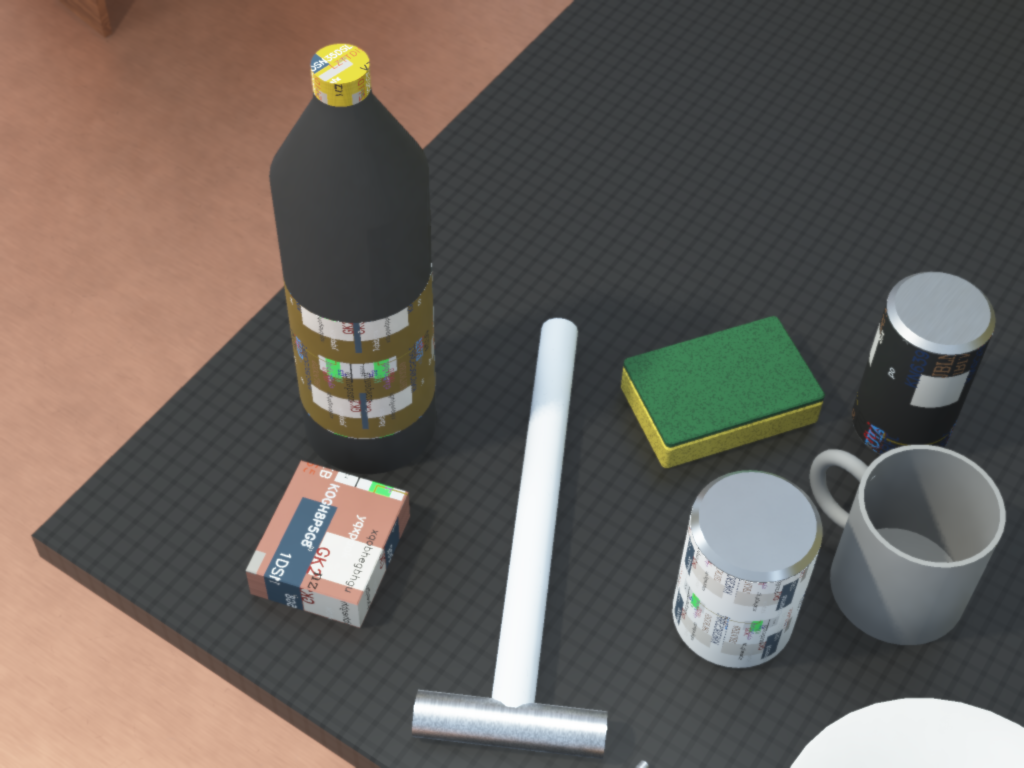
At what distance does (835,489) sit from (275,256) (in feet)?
3.987

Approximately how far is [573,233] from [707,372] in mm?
175

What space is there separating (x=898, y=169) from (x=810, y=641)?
42.0 cm

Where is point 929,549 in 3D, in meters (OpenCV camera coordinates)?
(0.264, 0.105, 1.010)

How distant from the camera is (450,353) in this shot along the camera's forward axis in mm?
1102

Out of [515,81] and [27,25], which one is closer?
[515,81]

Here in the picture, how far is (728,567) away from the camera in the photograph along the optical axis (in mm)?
878

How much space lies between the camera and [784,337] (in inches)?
42.45

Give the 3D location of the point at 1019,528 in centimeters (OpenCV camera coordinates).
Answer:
(32.6, 9.3, 102.5)

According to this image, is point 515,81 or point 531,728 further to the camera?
point 515,81

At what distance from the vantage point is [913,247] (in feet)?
3.841

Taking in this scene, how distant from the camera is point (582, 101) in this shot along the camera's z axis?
49.52 inches

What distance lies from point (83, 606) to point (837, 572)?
1.066 m

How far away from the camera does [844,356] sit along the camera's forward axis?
110.8 centimetres

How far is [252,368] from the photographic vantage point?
3.579ft

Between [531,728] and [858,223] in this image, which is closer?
[531,728]

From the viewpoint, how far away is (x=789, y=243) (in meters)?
1.171
